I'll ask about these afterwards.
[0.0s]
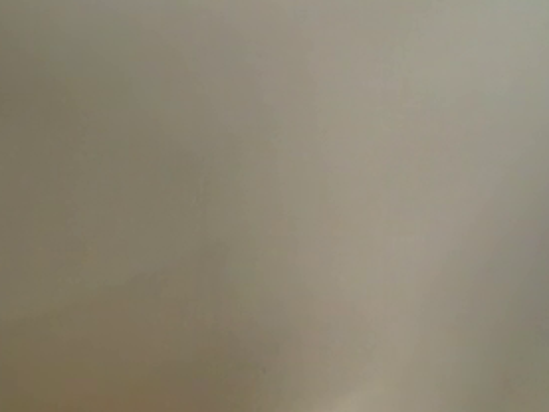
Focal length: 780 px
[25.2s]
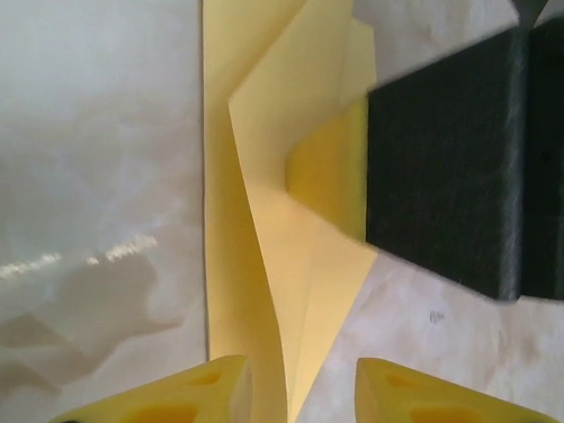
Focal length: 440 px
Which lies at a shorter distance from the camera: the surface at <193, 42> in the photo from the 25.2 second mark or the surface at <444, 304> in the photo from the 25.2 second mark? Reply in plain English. That's the surface at <193, 42> in the photo from the 25.2 second mark.
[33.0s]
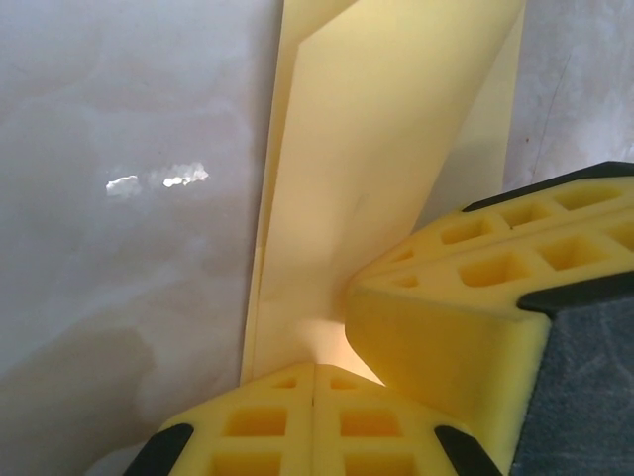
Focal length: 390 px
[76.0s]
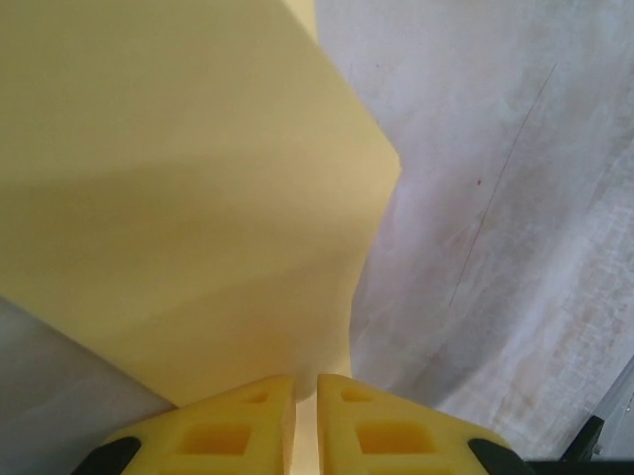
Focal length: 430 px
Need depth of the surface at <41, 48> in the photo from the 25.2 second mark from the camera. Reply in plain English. 11.4 cm.
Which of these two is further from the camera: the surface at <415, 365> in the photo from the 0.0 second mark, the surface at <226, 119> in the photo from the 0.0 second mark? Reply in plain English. The surface at <415, 365> in the photo from the 0.0 second mark is farther.
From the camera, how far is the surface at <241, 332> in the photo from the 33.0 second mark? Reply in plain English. Close to 8.2 cm.
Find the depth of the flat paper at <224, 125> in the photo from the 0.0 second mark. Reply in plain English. It's about 8.4 cm away.
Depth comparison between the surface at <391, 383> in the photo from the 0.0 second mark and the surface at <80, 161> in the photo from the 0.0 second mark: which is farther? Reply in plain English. It would be the surface at <391, 383> in the photo from the 0.0 second mark.
